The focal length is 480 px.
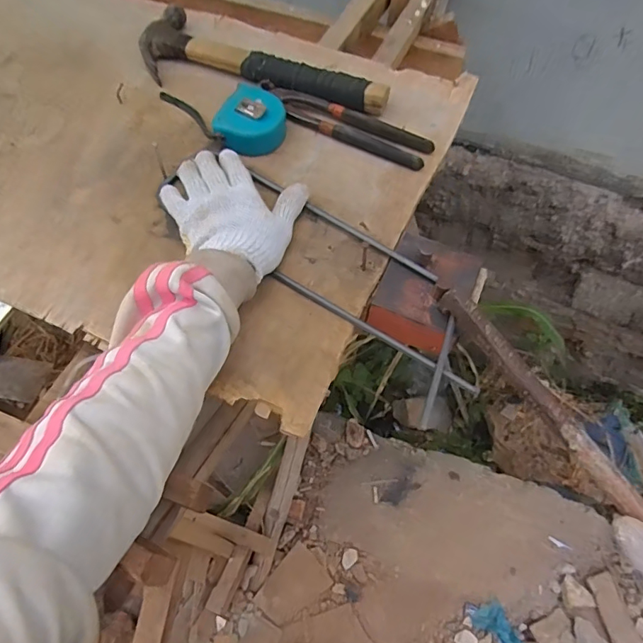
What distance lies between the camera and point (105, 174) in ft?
1.79

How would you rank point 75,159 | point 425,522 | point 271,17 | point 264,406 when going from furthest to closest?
point 425,522, point 271,17, point 75,159, point 264,406

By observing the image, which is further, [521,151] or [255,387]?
[521,151]

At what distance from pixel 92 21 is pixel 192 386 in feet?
1.97

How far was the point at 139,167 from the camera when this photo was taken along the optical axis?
0.55m

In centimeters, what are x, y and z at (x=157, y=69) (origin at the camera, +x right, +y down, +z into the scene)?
(-21.7, -33.2, 63.2)

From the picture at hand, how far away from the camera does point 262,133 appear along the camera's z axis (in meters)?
0.55

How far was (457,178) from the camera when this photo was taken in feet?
4.58

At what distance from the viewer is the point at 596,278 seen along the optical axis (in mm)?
1477

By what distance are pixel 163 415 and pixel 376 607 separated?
114.0cm

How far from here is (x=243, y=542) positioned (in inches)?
45.93

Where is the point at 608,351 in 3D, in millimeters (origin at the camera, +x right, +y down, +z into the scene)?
(996, 106, 1708)

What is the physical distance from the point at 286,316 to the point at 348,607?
3.428ft

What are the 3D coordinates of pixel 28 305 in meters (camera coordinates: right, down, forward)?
(-0.293, -0.016, 0.467)

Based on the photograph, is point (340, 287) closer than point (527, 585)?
Yes

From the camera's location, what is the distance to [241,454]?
1.35 metres

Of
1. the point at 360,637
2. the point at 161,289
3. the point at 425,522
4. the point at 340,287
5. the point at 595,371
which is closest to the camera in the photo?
the point at 161,289

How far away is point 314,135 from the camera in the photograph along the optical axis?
0.58 metres

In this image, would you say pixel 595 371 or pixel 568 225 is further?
pixel 595 371

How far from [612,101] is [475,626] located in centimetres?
130.1

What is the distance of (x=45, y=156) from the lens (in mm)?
555

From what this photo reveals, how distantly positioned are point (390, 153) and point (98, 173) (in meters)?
0.34

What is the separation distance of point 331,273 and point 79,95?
1.365 ft
